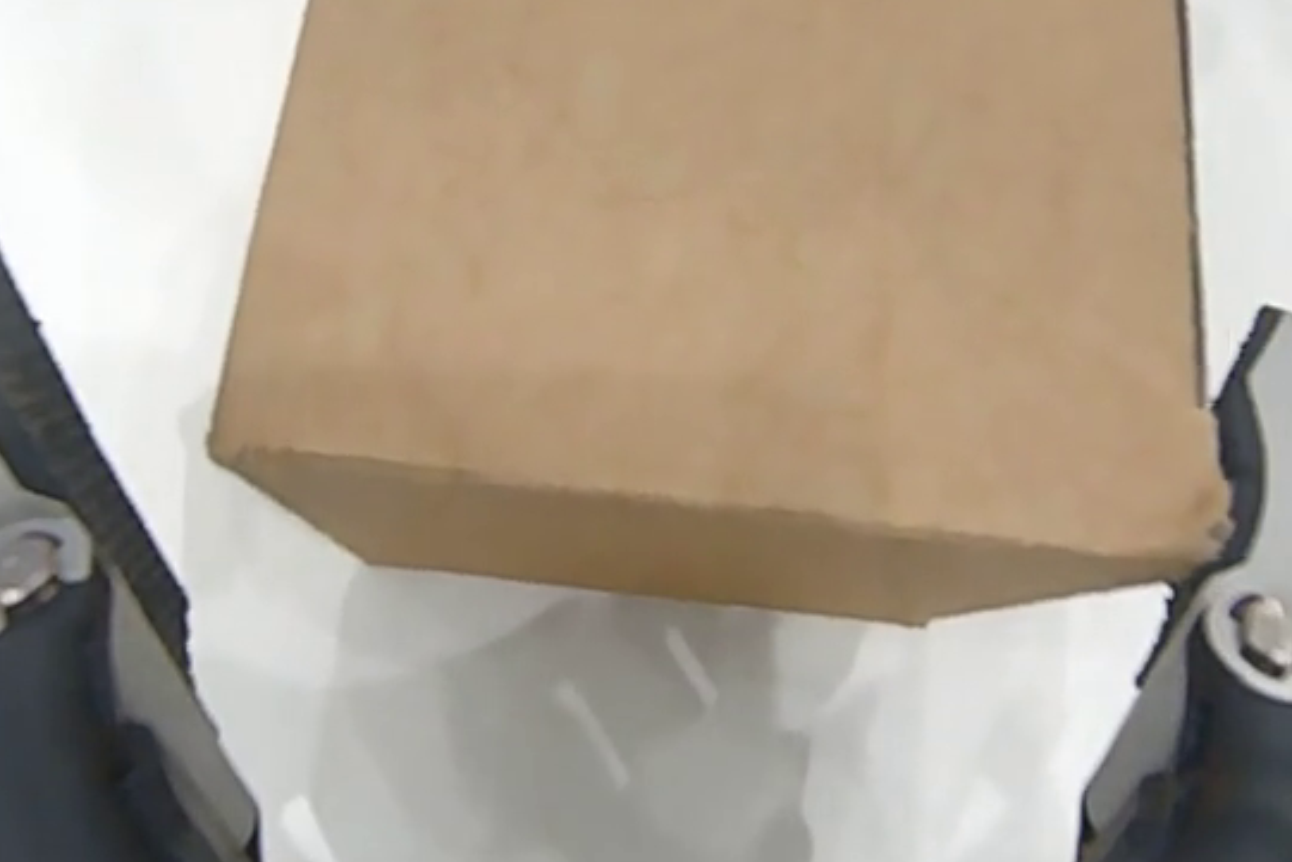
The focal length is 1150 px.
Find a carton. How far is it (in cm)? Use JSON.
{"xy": [724, 211], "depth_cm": 9.4}
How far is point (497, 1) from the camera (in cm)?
10.0
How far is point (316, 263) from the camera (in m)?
0.090
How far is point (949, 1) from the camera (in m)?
0.104
